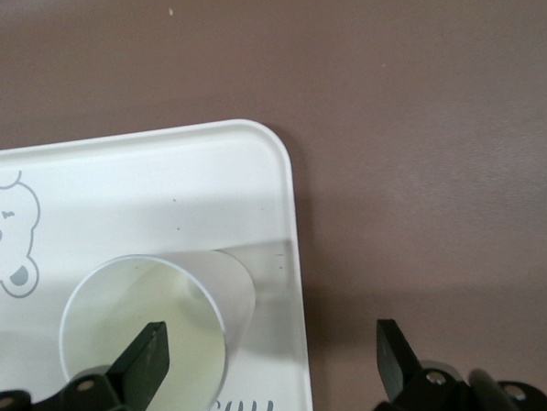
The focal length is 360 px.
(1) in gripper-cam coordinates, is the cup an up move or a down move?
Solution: Shift up, then it points at the cup.
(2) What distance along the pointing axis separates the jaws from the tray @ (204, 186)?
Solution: Roughly 7 cm ahead of the tips.
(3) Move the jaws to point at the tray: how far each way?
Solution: Shift 5 cm left and 6 cm up.
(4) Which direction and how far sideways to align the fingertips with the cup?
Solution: 2 cm left, approximately.
